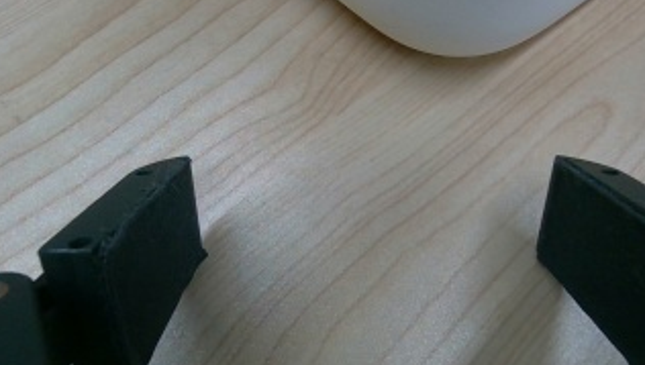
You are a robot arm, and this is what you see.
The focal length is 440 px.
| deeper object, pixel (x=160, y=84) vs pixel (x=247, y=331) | Pixel (x=160, y=84). |
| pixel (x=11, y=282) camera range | 6.4 centimeters. |
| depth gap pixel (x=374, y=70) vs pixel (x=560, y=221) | 4.3 centimeters. |
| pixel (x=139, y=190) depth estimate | 7.8 centimeters. |
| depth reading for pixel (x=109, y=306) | 6.4 centimeters. |
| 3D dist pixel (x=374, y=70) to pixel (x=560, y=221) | 6.5 centimeters. |
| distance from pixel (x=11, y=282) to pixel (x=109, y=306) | 1.4 centimeters. |
